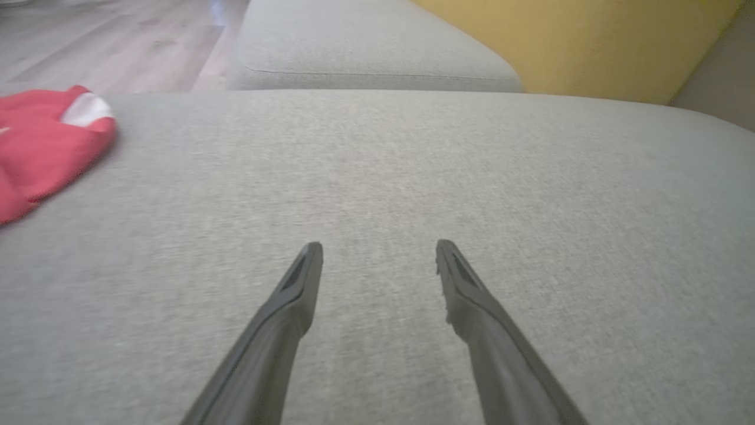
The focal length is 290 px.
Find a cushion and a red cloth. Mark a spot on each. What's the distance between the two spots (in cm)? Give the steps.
Cushion: at (315, 43), depth ≈ 47.4 cm
Red cloth: at (56, 148), depth ≈ 15.8 cm
Difference in the image plane ≈ 27.1 cm
Depth difference = 47.4 - 15.8 = 31.6 cm
Straight-line distance = √(difference in the image plane² + depth difference²) = √(27.1² + 31.6²) = 41.6 cm
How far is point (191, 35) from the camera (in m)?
1.610
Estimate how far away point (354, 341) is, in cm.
11.3
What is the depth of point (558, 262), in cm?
14.8
